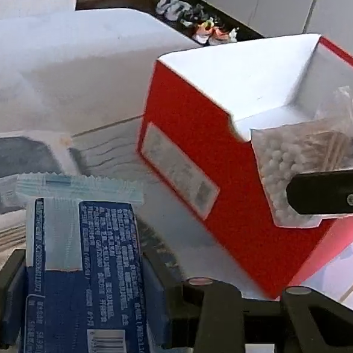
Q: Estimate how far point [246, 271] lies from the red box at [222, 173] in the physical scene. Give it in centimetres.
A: 8.4 cm
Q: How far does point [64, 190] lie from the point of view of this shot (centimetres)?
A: 14.5 cm
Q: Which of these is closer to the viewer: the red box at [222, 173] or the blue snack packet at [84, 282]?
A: The blue snack packet
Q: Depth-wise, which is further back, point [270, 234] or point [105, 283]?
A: Point [270, 234]
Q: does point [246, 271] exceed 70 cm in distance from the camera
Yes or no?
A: No
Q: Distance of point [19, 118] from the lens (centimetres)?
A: 44.4 cm
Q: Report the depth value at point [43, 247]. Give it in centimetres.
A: 13.0 cm
